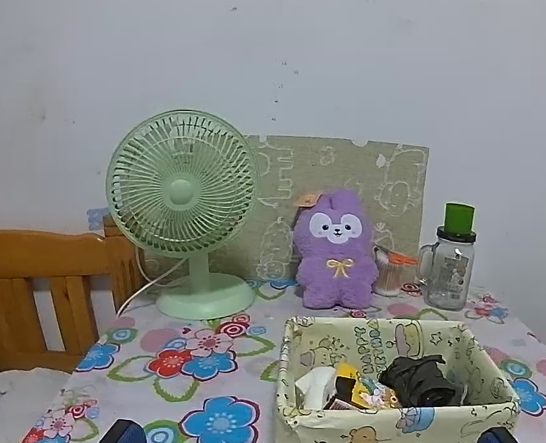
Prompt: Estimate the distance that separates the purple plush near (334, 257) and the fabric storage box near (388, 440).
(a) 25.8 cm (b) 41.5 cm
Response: b

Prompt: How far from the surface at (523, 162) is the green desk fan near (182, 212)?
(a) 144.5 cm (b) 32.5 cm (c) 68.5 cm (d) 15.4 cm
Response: c

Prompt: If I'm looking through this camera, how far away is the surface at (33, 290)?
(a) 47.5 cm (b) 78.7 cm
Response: b

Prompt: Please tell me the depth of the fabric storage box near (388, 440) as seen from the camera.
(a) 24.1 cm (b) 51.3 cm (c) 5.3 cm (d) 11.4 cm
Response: a

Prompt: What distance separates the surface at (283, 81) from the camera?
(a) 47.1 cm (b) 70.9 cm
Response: b

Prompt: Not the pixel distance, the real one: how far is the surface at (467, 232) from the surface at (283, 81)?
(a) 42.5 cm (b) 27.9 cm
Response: a

